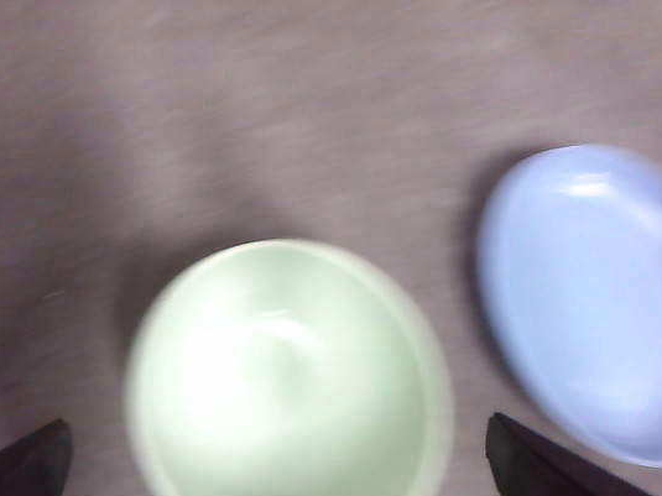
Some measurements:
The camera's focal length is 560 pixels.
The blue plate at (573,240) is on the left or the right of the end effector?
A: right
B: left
A: right
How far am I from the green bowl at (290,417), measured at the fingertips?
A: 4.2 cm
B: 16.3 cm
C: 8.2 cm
B: 16.3 cm
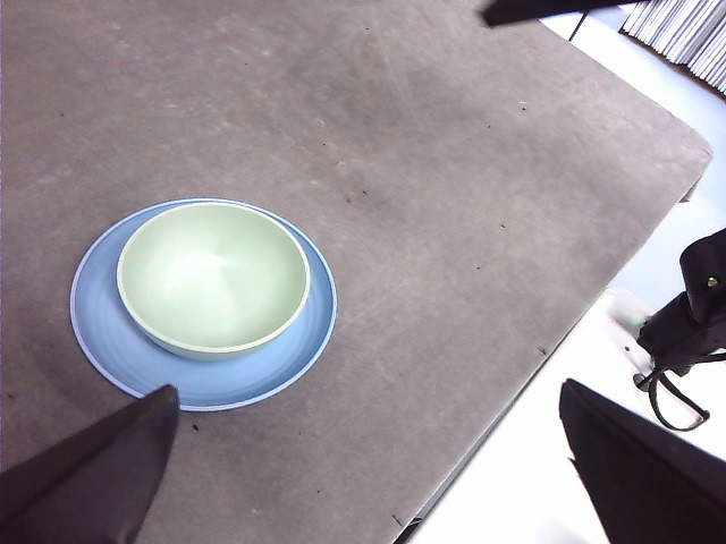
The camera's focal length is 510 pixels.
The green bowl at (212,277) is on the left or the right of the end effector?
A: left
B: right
A: left
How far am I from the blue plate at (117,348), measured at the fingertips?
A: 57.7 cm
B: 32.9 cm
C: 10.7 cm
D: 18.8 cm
B: 32.9 cm
